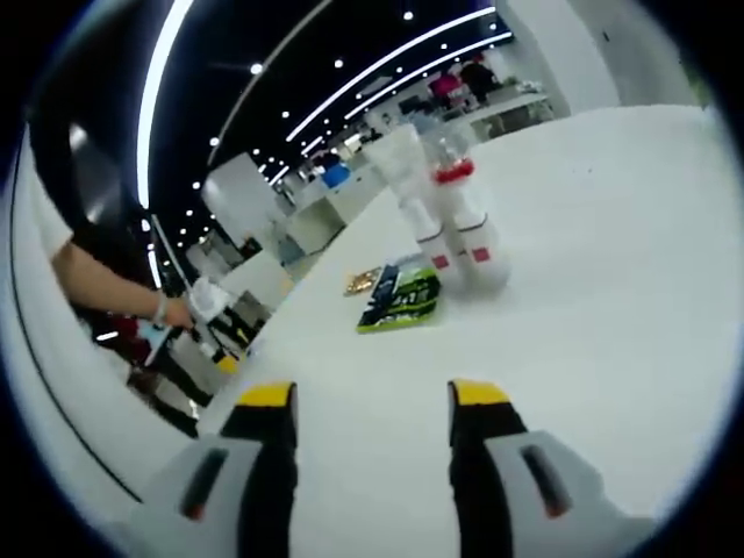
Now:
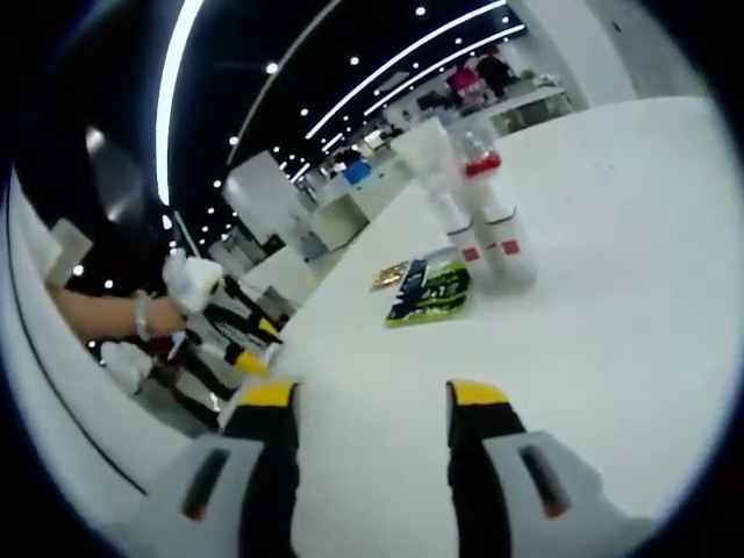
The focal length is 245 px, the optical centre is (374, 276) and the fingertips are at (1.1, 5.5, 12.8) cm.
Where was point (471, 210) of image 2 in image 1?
[441, 218]
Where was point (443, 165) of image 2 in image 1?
[415, 172]
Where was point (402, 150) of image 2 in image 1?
[376, 156]
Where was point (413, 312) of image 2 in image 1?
[383, 318]
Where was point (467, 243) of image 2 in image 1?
[437, 250]
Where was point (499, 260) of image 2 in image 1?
[469, 267]
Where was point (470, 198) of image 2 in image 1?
[441, 205]
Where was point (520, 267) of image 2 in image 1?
[490, 274]
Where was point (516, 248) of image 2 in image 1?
[486, 255]
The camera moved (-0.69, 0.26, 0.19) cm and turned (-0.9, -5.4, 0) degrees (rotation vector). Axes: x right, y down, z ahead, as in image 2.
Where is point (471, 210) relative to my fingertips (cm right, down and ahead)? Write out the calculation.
Match in image 1: (441, 218)
Lens distortion: small
Corrected for the turn = (441, 218) rotated by (0.9, 5.4, 0) degrees = (467, 212)
Parallax in x = 467 - 471 = -4 px, too small to triangulate
Estimated depth ≈ 21.5 cm
Right of the camera ≈ 9.3 cm
Down from the camera ≈ -6.3 cm
From the fingertips = (right, down, depth) - fingertips = (9.3, -6.3, 21.5) - (1.1, 5.5, 12.8) = (8.2, -11.8, 8.7) cm
Would closing now pinch that exact spot? no
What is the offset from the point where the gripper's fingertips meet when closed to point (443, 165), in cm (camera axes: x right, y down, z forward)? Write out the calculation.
Match in image 1: (415, 172)
Lens distortion: small
Corrected for the turn = (415, 172) rotated by (0.9, 5.4, 0) degrees = (440, 165)
Parallax in x = 440 - 443 = -3 px, too small to triangulate
Estimated depth ≈ 21.8 cm
Right of the camera ≈ 6.9 cm
Down from the camera ≈ -11.1 cm
From the fingertips = (right, down, depth) - fingertips = (6.9, -11.1, 21.8) - (1.1, 5.5, 12.8) = (5.8, -16.6, 9.0) cm
Would closing now pinch that exact spot? no
